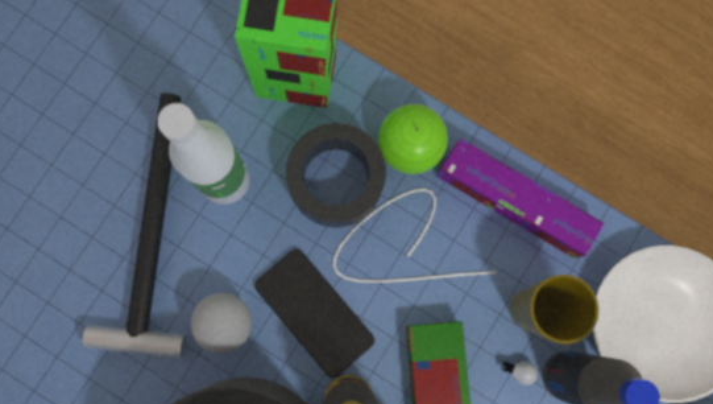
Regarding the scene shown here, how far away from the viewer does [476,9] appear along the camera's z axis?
1723 mm

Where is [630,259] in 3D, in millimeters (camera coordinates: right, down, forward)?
(311, 65, 716)

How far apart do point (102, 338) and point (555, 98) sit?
1354 millimetres

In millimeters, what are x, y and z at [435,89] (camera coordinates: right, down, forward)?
(208, -295, 1681)

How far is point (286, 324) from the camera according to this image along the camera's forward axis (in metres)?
0.714

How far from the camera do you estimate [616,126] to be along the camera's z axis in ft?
5.511

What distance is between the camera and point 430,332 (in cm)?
69.4

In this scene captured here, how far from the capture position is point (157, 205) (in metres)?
0.717

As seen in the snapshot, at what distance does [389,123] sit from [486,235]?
17.9cm

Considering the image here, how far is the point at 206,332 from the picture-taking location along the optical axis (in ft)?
2.151

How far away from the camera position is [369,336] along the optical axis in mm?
715

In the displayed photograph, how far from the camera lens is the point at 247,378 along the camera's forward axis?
2.278 feet

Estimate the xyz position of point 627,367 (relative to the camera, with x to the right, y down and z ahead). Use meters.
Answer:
(0.256, 0.156, 0.590)

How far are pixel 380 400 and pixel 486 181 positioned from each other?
0.279m

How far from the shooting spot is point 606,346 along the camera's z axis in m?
0.713

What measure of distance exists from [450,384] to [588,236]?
0.748ft
